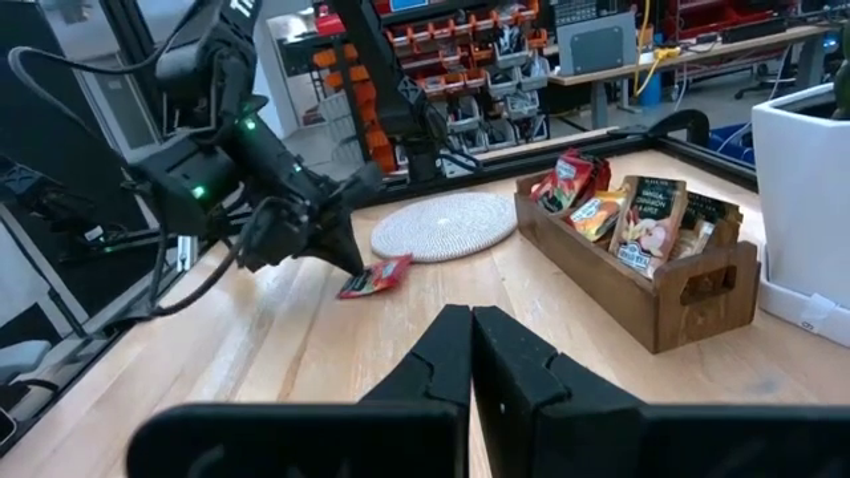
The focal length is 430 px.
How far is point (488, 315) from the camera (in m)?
0.10
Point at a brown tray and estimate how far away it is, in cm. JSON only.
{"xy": [671, 312], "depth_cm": 28.5}
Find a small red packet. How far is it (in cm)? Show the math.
Position in the image: (381, 276)
Endpoints: (340, 289), (410, 266)
Size in pixels = √((410 - 340)² + (289 - 266)²) = 74 px
Real size ≈ 8.0 cm
Distance = focal length × real size / size in pixels = 430 × 8.0 / 74 = 46.5 cm
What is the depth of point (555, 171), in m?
0.45
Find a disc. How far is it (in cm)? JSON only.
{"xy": [453, 225], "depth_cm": 56.3}
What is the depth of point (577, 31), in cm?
194.0
